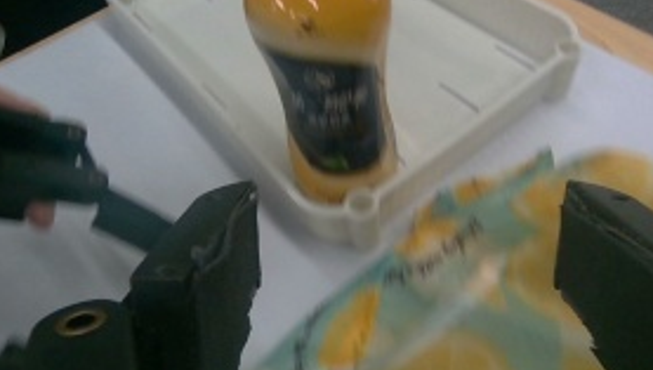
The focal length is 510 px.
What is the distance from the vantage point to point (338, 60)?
0.20 metres

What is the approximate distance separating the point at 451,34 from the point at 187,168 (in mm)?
208

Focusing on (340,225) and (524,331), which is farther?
(340,225)

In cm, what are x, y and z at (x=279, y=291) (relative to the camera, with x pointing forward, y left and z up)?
(27.0, 2.4, -5.6)

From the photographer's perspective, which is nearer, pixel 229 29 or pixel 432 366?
pixel 432 366

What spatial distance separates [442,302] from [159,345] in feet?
0.46

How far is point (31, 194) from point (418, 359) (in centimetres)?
16.3

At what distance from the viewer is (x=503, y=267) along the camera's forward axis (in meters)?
0.19

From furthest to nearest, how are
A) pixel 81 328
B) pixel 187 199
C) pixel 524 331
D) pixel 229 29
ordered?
pixel 229 29 > pixel 187 199 > pixel 524 331 > pixel 81 328

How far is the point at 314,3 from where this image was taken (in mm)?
189

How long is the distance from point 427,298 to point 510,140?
0.498 ft

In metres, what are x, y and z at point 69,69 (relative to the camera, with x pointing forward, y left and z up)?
(0.398, 0.191, 0.086)

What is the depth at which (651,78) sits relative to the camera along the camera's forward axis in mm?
323

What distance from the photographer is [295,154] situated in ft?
0.88

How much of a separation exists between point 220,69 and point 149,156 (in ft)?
0.28

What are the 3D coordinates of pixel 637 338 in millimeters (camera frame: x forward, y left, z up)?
(72, -46, -23)

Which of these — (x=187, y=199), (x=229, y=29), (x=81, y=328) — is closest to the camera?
(x=81, y=328)

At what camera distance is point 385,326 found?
19.9 centimetres

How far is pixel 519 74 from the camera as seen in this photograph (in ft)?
1.10

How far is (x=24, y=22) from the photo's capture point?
42.68 inches

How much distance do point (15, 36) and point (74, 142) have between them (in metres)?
1.06

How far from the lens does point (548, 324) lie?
17.6 cm

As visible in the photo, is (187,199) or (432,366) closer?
(432,366)
